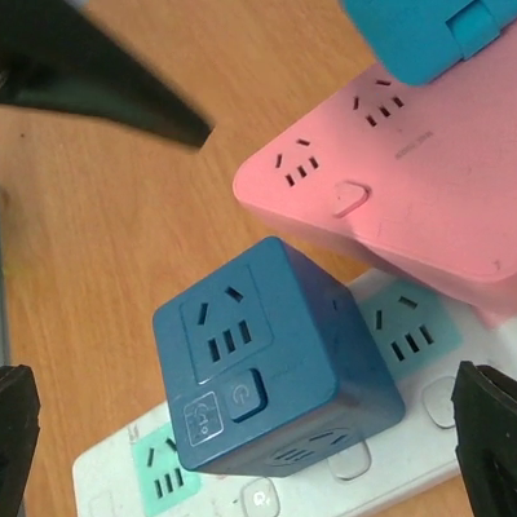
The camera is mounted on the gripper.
Is the dark blue cube-shaped adapter @ (277, 378) left or right of the gripper, and by how much, in centimetres? Roughly is fine. 1 to the right
In gripper-forward terms, how far away is the dark blue cube-shaped adapter @ (277, 378) from the tips, in centimetres? Roughly is fine. Leave out the unit. 4
Q: fingertip offset to the socket @ (432, 181) in gripper frame, in centimetres? Roughly is fine. 7 to the right, 0 up, 9 forward
